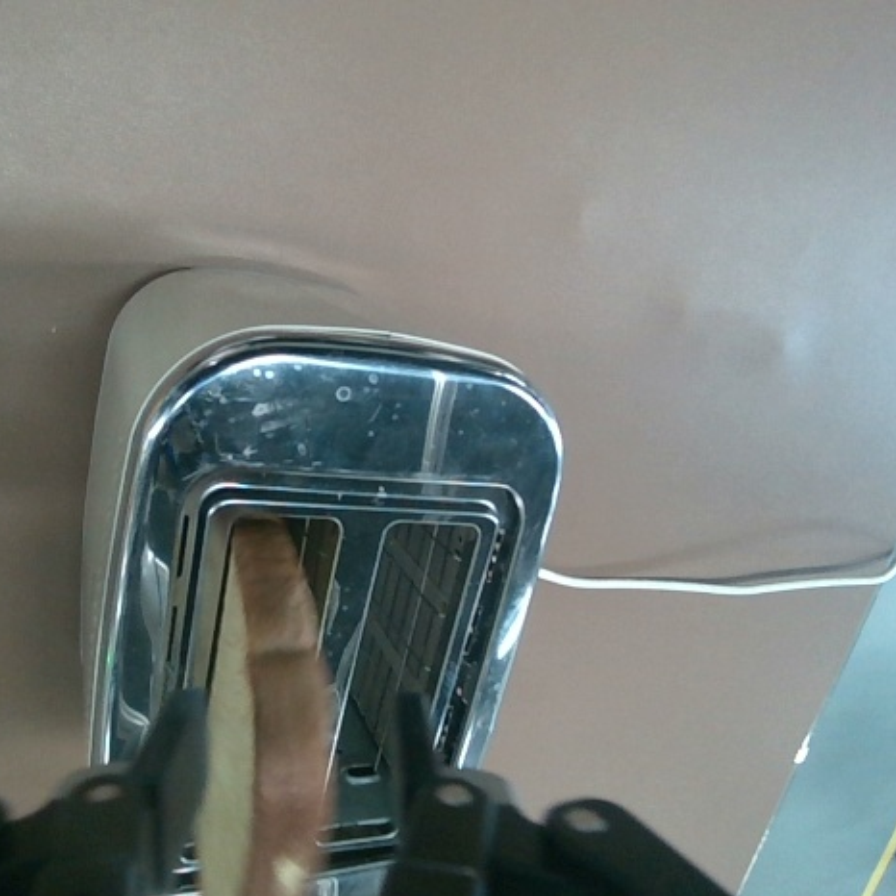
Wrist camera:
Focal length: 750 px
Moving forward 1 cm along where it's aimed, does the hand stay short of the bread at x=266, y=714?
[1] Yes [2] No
[1] Yes
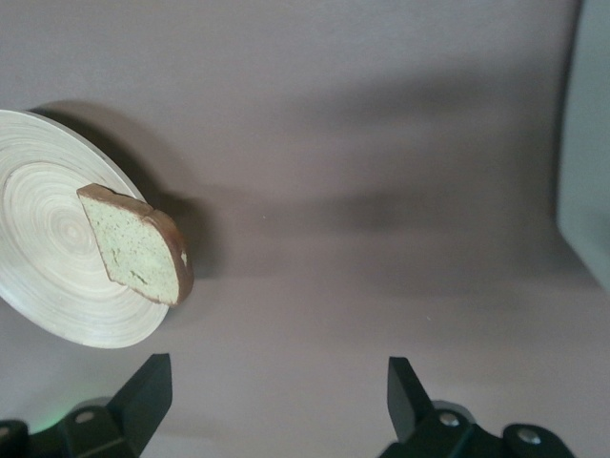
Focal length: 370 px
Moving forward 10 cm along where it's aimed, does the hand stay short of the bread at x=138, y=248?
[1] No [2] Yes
[2] Yes
